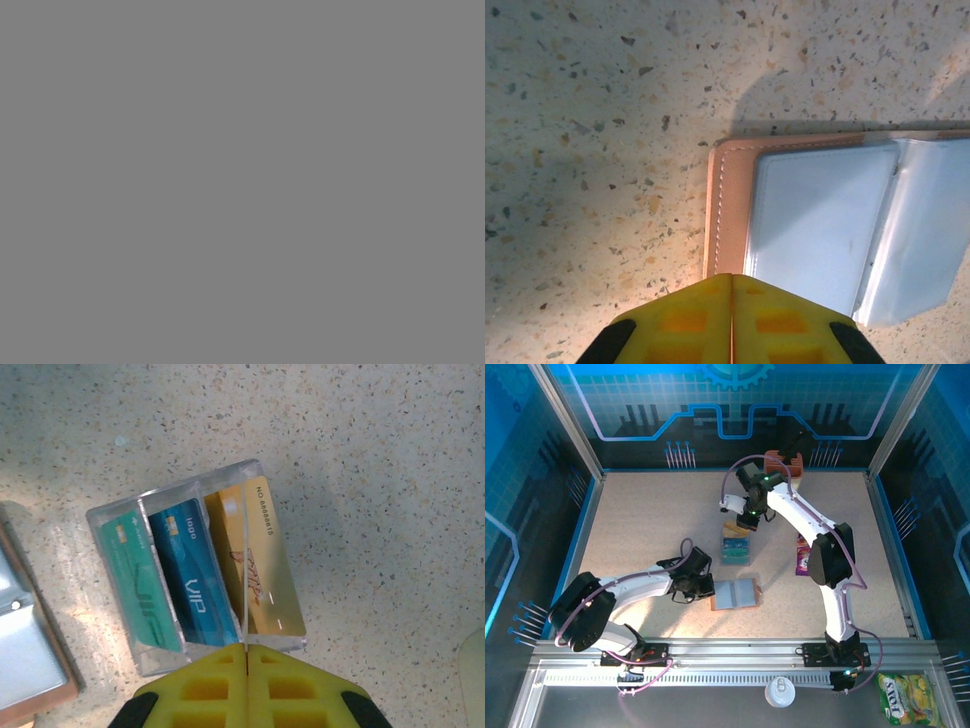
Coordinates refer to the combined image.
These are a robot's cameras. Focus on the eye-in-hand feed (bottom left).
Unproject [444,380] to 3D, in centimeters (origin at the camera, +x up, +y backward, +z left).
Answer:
(11.8, -20.7, -14.2)

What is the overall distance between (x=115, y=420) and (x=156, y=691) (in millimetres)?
197

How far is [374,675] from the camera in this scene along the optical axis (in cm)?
22.8

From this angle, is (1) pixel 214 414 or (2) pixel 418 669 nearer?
(1) pixel 214 414

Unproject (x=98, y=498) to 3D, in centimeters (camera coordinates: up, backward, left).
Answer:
(3.6, -20.8, 10.3)

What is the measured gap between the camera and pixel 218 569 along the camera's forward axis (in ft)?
0.522

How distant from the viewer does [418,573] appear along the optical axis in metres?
0.221

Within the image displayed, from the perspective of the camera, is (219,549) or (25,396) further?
(25,396)

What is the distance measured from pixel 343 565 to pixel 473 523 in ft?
0.335

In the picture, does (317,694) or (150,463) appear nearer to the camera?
(317,694)

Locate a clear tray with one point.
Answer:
(114, 515)

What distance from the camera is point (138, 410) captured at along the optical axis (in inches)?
8.00

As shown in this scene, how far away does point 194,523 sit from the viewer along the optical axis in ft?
0.523

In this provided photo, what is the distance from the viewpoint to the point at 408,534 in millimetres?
218

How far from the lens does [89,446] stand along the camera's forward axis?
205 mm

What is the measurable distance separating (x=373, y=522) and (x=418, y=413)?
82mm

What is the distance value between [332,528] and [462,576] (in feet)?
0.352

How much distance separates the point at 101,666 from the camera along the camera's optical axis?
0.725ft
